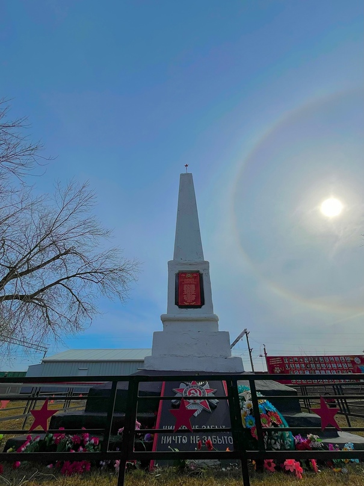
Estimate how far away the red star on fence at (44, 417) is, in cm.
256.8
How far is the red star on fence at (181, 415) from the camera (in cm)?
250.8
